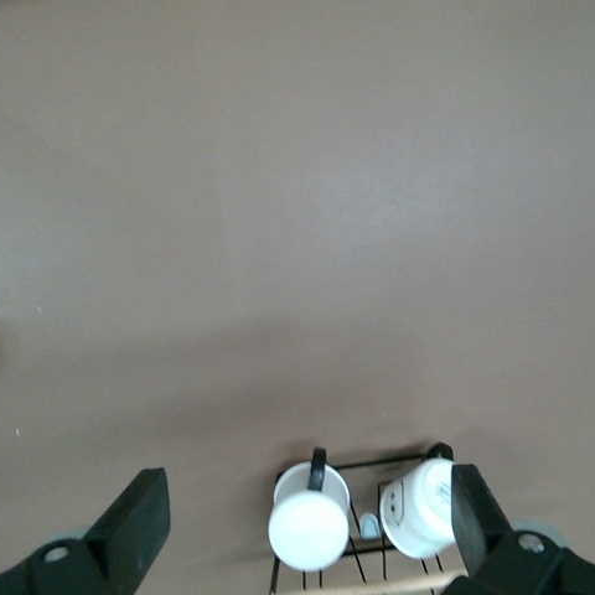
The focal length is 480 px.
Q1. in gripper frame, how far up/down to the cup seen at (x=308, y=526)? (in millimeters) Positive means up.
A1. -221

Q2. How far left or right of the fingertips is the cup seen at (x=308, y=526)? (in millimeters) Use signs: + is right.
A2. -23

